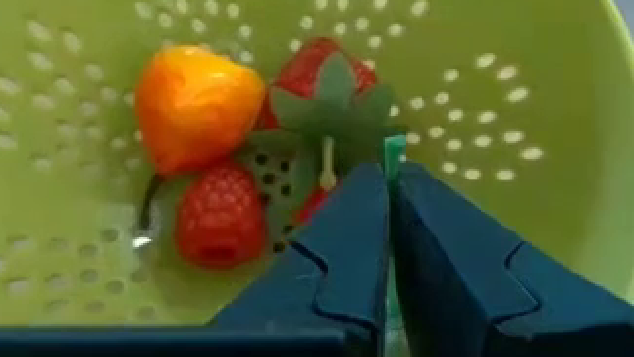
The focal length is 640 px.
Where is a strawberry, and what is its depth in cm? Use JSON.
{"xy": [322, 85], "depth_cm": 16.2}
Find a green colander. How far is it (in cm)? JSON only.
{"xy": [540, 53], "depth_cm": 15.3}
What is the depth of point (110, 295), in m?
0.15
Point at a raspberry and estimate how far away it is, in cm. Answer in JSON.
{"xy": [222, 214], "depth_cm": 15.3}
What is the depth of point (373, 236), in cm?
7.7
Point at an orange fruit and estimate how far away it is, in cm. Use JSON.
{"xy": [197, 104], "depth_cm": 15.4}
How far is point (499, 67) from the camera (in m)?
0.16
